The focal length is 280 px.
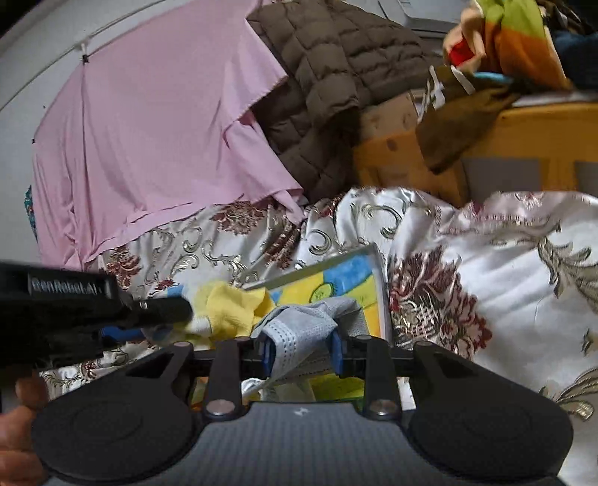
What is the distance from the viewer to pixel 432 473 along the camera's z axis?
0.034m

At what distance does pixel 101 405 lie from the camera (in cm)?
4.6

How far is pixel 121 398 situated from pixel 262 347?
5.9 cm

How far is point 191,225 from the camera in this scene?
634 mm

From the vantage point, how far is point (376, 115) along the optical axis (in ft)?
1.711

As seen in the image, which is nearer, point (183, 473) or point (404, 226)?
point (183, 473)

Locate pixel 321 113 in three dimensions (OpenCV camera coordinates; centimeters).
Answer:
(4.1, -30.3, 51.9)

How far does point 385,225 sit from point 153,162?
0.892 metres

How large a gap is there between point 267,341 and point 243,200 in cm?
68.2

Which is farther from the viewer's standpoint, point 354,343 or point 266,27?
point 266,27

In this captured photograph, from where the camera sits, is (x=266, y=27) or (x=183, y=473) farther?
(x=266, y=27)

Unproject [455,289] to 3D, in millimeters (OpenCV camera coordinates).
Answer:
(123, 24, 200)

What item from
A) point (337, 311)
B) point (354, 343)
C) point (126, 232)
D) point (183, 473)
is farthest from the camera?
point (126, 232)

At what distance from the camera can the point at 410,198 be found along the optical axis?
364mm

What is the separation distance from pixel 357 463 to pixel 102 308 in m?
0.124

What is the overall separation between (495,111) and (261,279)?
496 millimetres

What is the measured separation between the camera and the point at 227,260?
1.857ft

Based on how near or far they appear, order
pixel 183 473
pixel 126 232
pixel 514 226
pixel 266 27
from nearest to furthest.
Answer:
pixel 183 473
pixel 514 226
pixel 266 27
pixel 126 232

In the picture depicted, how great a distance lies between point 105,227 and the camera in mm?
877

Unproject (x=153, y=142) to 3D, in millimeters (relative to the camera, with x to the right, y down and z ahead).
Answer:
(-562, -442, 871)

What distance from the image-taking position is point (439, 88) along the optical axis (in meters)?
0.281

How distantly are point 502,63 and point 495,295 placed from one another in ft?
0.904

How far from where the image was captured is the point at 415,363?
85mm
